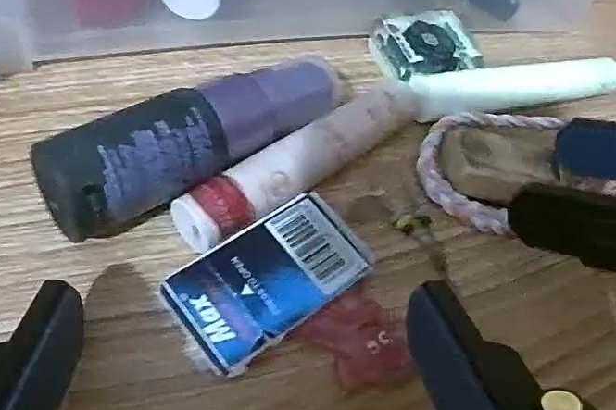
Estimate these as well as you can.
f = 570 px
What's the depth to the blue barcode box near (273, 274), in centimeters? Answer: I'd estimate 13.5 centimeters.
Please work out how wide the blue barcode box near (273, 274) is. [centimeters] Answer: About 2.7 centimeters across.
